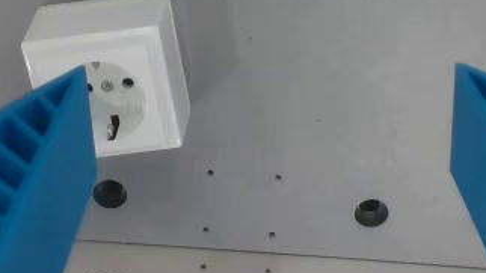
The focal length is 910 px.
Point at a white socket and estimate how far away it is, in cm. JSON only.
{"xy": [121, 38], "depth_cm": 39.4}
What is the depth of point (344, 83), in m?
0.457
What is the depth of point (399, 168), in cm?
47.9
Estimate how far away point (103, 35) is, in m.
0.394
